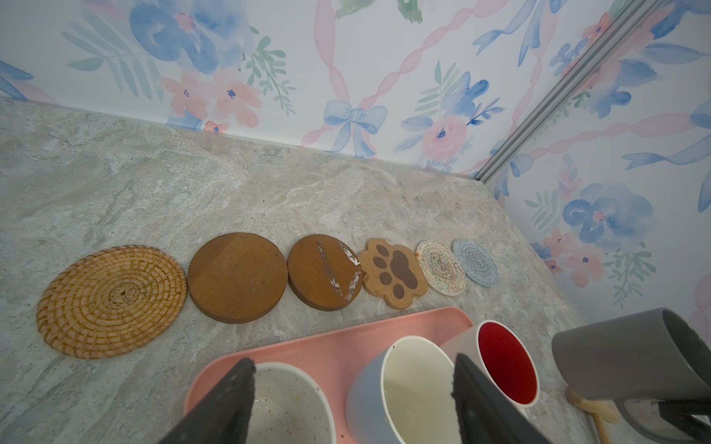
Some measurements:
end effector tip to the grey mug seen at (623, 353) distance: 354 mm
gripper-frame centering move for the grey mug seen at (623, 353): 298 mm to the right and 150 mm down
